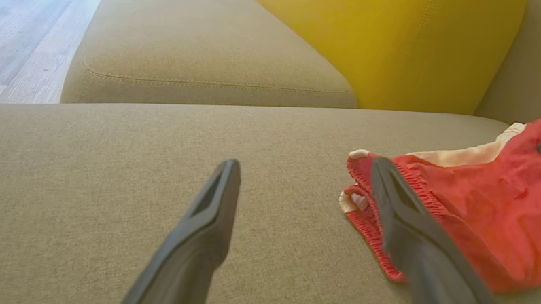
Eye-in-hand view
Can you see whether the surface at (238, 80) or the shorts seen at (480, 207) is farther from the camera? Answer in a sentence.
Comparing the surface at (238, 80) with the shorts seen at (480, 207), the object at greater depth is the surface at (238, 80).

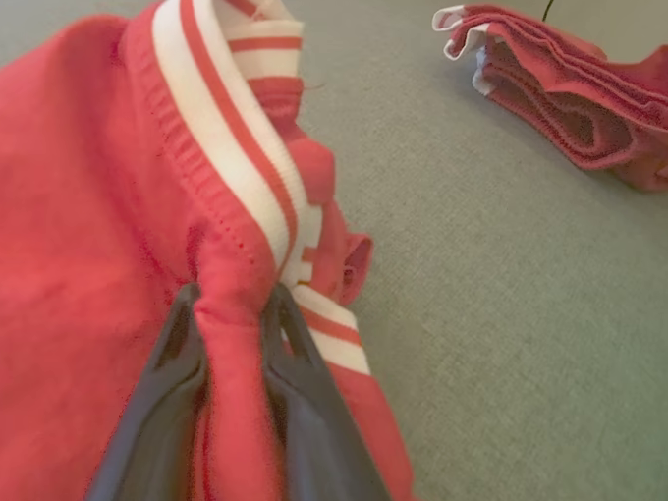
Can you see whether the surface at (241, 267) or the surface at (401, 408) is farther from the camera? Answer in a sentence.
Comparing the surface at (241, 267) with the surface at (401, 408), the object at greater depth is the surface at (401, 408).

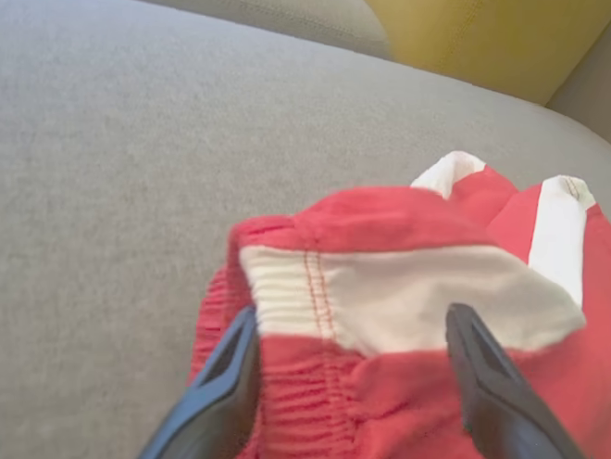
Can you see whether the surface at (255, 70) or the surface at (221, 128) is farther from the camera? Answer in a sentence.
Comparing the surface at (255, 70) with the surface at (221, 128), the object at greater depth is the surface at (255, 70).

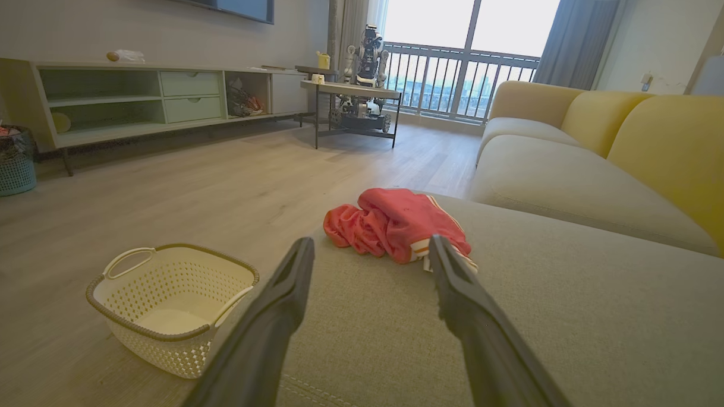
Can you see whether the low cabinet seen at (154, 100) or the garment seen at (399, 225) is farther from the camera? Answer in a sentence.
Comparing the low cabinet seen at (154, 100) with the garment seen at (399, 225), the object at greater depth is the low cabinet.

